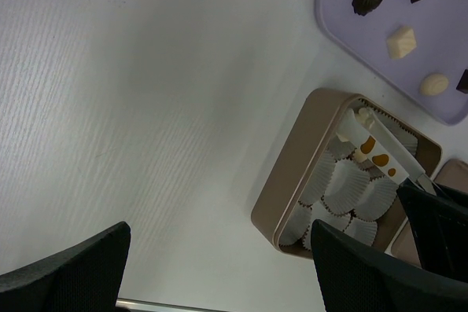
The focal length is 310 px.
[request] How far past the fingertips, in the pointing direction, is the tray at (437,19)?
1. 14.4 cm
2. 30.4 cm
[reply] 2
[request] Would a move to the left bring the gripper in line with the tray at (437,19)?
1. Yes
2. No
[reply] 2
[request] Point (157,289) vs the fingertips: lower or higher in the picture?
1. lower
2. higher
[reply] 1
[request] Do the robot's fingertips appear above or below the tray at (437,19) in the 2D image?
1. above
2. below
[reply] 2
